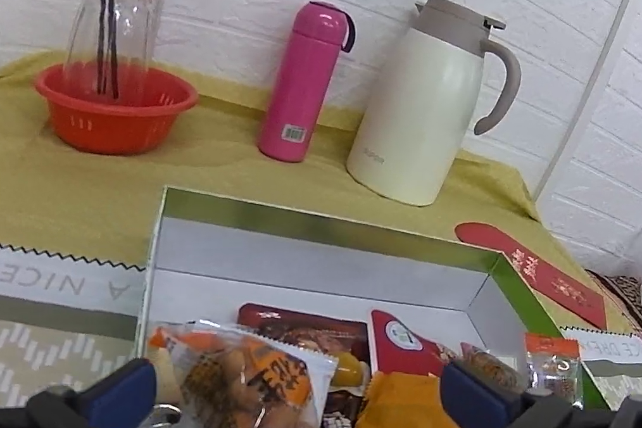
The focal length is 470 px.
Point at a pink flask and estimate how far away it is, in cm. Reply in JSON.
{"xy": [321, 27], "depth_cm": 49.9}
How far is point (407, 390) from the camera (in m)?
0.236
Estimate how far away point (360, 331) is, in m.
0.319
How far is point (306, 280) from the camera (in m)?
0.356
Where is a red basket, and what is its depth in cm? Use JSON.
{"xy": [92, 127], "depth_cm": 42.0}
